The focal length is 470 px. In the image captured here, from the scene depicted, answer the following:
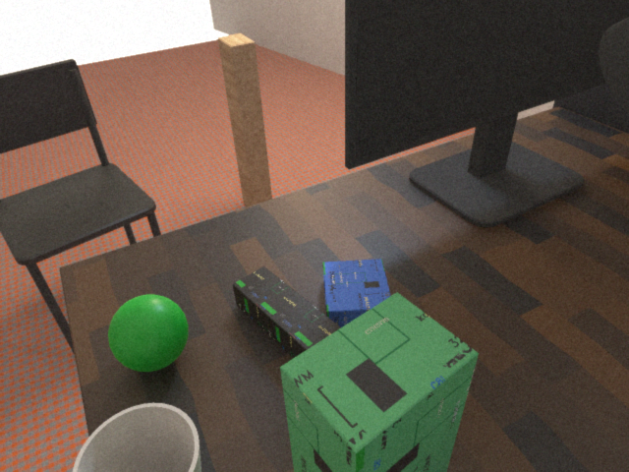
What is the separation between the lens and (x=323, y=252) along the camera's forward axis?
610 mm

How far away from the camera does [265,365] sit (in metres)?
0.474

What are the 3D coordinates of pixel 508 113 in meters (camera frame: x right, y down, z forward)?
(0.268, -0.169, 0.655)

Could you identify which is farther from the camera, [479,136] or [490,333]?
[479,136]

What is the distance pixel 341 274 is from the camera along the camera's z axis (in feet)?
1.738

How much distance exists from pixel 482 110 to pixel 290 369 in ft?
1.616

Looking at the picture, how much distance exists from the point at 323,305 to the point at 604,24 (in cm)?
55.5

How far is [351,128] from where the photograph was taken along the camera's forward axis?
1.731 ft

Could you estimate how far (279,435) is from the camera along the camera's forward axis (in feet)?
1.360

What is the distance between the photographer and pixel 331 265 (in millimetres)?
542

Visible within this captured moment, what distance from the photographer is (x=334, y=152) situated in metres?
2.776

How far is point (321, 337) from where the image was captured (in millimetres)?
454

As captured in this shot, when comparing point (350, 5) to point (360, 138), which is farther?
point (360, 138)

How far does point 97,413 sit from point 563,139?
0.815 meters

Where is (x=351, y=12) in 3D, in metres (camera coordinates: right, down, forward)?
(0.035, -0.214, 0.454)

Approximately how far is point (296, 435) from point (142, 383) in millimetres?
233

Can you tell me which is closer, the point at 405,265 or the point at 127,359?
the point at 127,359
